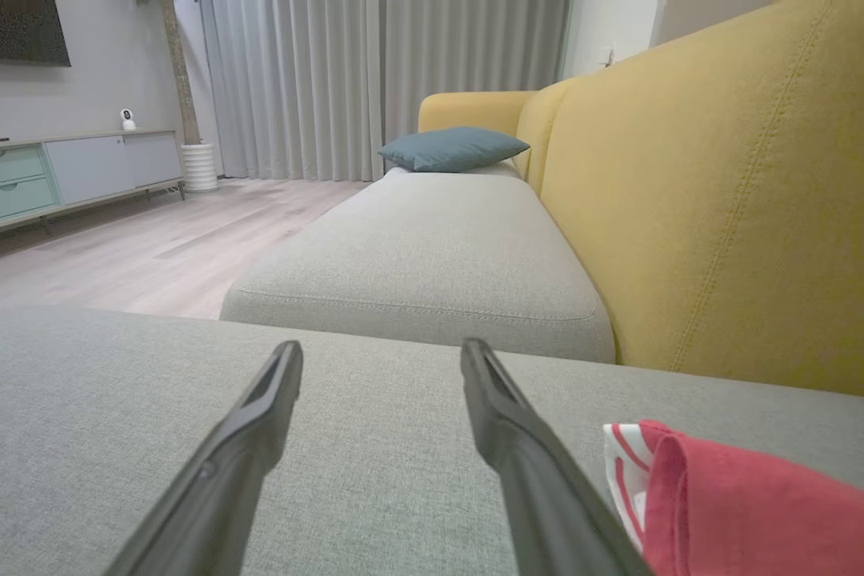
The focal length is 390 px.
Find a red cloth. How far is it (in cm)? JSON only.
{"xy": [750, 514], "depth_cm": 13.1}
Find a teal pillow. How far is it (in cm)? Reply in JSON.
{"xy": [462, 149], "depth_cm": 149.4}
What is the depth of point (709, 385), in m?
0.307
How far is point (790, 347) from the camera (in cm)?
36.2
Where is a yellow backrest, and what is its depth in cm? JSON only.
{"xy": [714, 194], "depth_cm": 35.9}
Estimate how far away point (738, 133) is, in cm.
33.6
